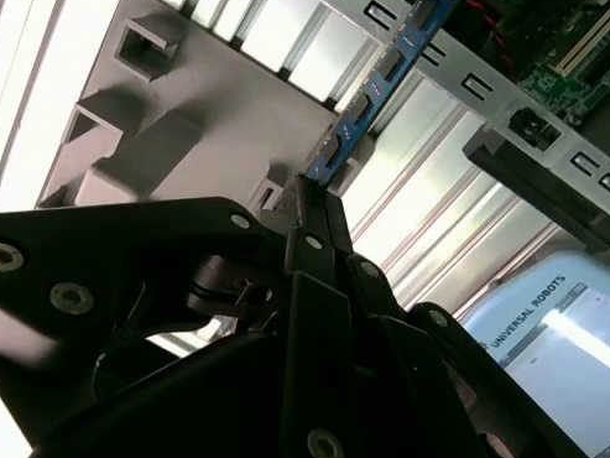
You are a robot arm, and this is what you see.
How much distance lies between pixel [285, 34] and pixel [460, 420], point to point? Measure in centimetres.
Approximately 30.9 centimeters.
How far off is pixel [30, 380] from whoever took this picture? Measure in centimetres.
6.7 centimeters or so.
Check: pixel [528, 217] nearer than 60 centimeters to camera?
yes
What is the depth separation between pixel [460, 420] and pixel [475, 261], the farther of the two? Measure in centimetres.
Close to 33.1 centimeters.
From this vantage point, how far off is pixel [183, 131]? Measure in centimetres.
I'd estimate 35.4 centimeters.
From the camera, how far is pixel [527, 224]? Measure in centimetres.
Looks like 39.5 centimeters.
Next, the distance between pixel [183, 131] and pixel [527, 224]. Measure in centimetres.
Best guess: 27.5 centimeters.
